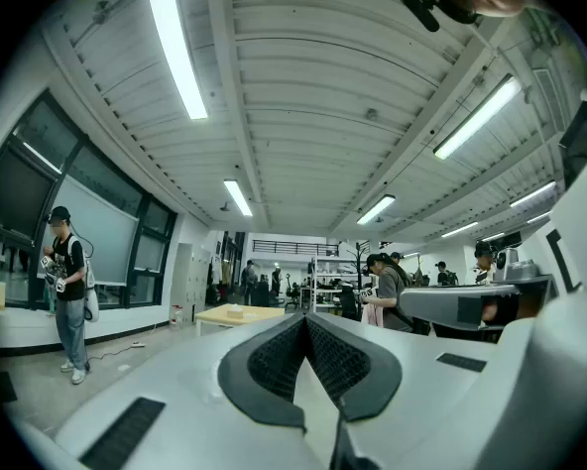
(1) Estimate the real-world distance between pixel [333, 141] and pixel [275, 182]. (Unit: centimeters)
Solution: 119.3
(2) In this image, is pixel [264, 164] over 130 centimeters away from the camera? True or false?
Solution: True.
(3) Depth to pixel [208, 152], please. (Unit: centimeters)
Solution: 180.2
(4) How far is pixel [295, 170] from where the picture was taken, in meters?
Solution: 2.143
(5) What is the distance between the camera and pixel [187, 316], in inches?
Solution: 100.6
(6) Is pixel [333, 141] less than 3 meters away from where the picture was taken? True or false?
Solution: True.
